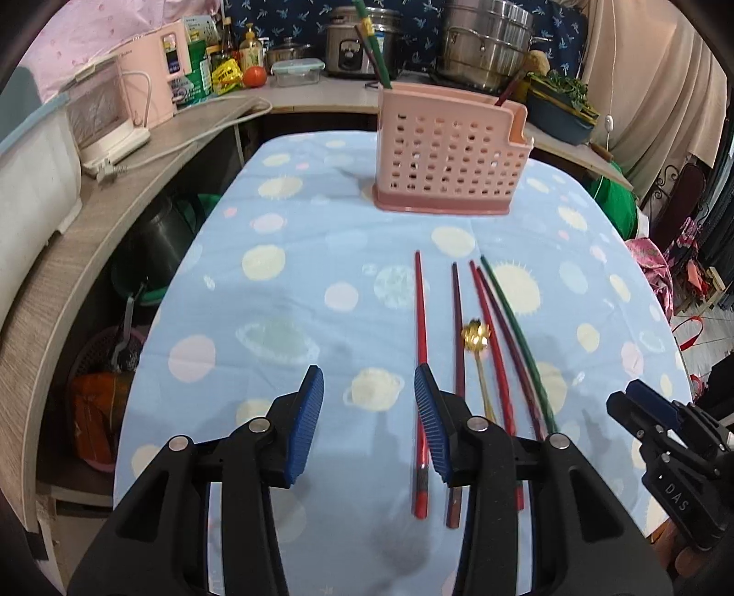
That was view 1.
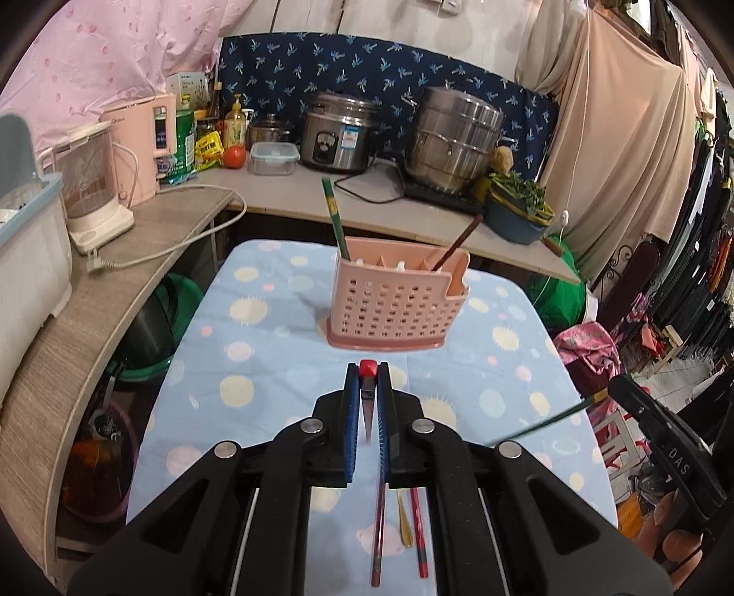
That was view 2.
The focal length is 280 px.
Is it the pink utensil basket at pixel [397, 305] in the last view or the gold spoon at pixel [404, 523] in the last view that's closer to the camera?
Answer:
The nearer one is the gold spoon.
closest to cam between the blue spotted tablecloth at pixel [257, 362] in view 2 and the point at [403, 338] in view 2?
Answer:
That would be the blue spotted tablecloth at pixel [257, 362] in view 2.
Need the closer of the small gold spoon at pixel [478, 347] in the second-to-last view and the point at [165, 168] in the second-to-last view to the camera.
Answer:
The small gold spoon at pixel [478, 347] in the second-to-last view is nearer.
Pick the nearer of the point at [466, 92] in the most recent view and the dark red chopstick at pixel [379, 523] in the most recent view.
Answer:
The nearer one is the dark red chopstick at pixel [379, 523] in the most recent view.
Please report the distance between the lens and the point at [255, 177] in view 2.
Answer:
Roughly 72.4 cm from the viewpoint.
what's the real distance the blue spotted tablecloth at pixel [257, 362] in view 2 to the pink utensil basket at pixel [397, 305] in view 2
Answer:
About 20.2 cm apart.
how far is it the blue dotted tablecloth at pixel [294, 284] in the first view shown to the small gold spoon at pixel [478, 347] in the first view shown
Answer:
Close to 17.2 cm.
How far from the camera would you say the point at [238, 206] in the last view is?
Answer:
58.7 cm or so.
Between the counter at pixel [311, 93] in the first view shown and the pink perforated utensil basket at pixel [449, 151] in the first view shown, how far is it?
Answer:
Around 51.1 cm.
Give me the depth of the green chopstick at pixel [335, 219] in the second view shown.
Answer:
It's 27.3 cm away.
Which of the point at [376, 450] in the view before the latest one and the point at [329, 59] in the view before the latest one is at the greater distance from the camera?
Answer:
The point at [329, 59] in the view before the latest one sits farther back.
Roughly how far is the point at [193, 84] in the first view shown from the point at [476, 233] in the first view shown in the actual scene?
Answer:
They're about 76.7 cm apart.
